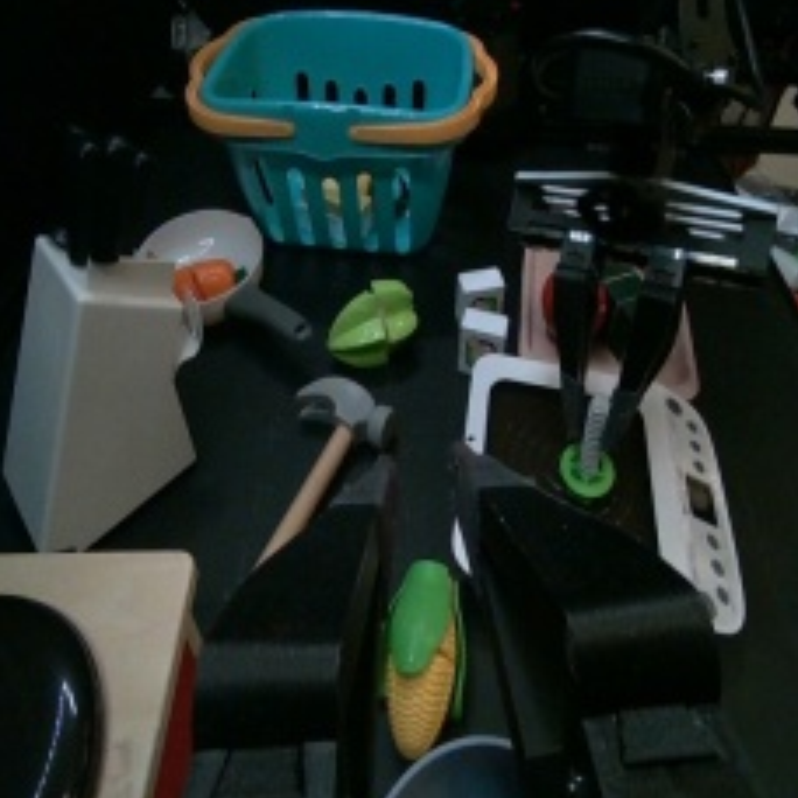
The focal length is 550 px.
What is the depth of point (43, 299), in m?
0.322
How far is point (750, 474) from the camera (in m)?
0.409
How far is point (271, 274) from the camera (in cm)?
53.3
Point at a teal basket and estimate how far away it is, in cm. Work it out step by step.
Position in the image: (344, 131)
Edges: (195, 118), (456, 139)
Size in pixels = √((456 - 195)² + (139 - 118)²) = 262 px
Real size ≈ 22.1 cm
Distance = focal length · real size / size in pixels = 550 · 22.1 / 262 = 46.4 cm
